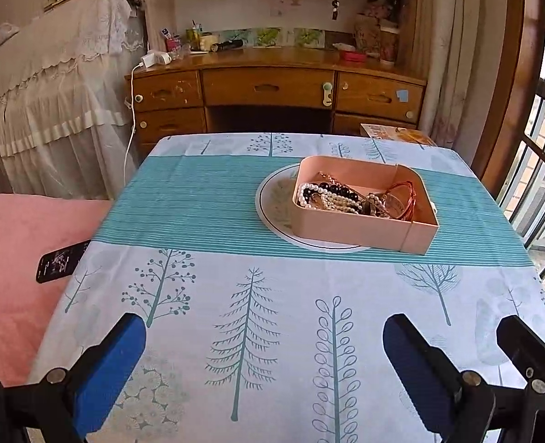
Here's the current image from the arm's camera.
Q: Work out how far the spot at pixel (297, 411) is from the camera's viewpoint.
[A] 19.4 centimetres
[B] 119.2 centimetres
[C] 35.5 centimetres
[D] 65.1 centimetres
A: A
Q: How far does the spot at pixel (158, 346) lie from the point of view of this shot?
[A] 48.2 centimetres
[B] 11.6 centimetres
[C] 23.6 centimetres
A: C
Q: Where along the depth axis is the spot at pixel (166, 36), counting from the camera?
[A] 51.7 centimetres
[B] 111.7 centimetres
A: B
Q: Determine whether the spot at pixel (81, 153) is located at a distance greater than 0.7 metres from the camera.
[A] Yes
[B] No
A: A
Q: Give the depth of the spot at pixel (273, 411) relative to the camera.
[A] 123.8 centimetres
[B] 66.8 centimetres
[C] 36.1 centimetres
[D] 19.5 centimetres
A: D
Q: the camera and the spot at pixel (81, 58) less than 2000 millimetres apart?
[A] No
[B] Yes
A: B
